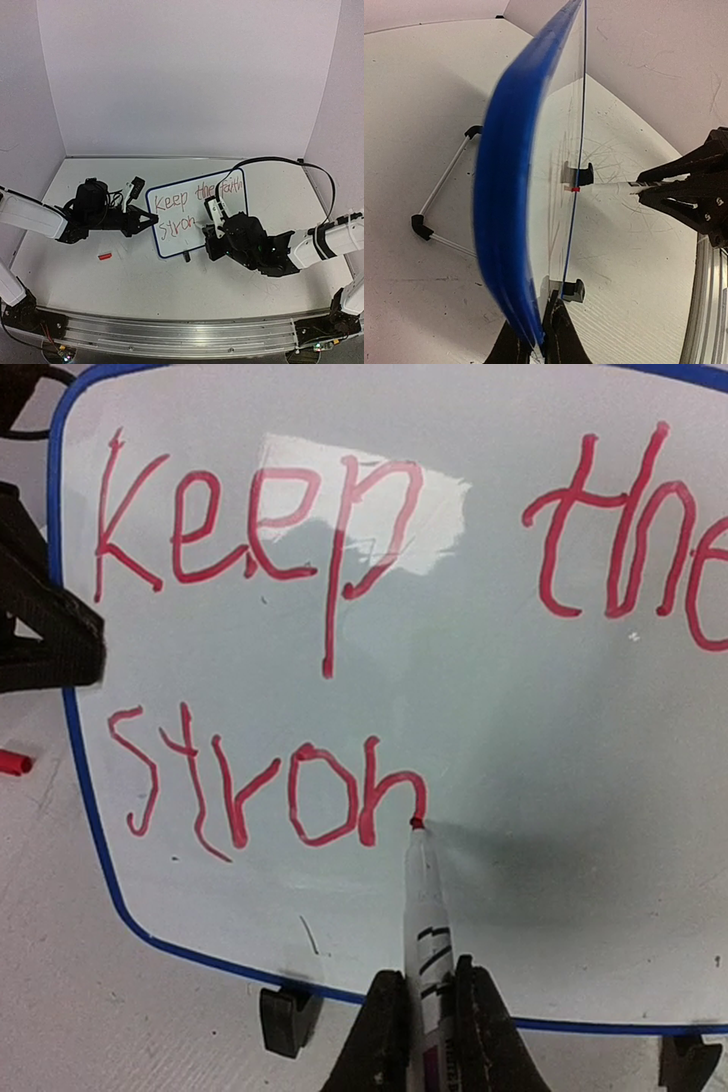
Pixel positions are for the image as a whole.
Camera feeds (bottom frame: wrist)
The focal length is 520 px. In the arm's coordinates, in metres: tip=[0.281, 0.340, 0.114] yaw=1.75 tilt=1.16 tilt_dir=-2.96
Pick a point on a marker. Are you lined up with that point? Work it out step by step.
Marker: pixel (420, 895)
Spot straight below the gripper: (439, 995)
Gap right in the picture: about -0.004 m
Gap up in the picture: about 0.024 m
Picture right, in the arm's axes = (cos(yaw), sin(yaw)) = (cos(1.75), sin(1.75)) = (-0.178, 0.984)
Picture up, in the arm's axes = (-sin(yaw), cos(yaw)) = (-0.984, -0.178)
Move = gap right * picture right + gap up * picture up = -0.004 * (-0.178, 0.984) + 0.024 * (-0.984, -0.178) = (-0.023, -0.008) m
Goal = tip + move = (0.281, 0.340) + (-0.023, -0.008) = (0.258, 0.332) m
Distance to move = sqrt((-0.023)^2 + (-0.008)^2) = 0.024 m
Lined up (within 0.02 m)? 0.024 >= 0.02, so no
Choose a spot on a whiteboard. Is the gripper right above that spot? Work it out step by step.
Whiteboard: pixel (592, 819)
Spot straight below the gripper: (439, 995)
Gap right in the picture: about 0.042 m
Gap up in the picture: about 0.046 m
Picture right, in the arm's axes = (cos(yaw), sin(yaw)) = (cos(1.75), sin(1.75)) = (-0.178, 0.984)
Picture up, in the arm's axes = (-sin(yaw), cos(yaw)) = (-0.984, -0.178)
Move = gap right * picture right + gap up * picture up = 0.042 * (-0.178, 0.984) + 0.046 * (-0.984, -0.178) = (-0.053, 0.033) m
Goal = tip + move = (0.281, 0.340) + (-0.053, 0.033) = (0.228, 0.373) m
Distance to move = sqrt((-0.053)^2 + 0.033^2) = 0.062 m
Lined up (within 0.02 m)? 0.062 >= 0.02, so no
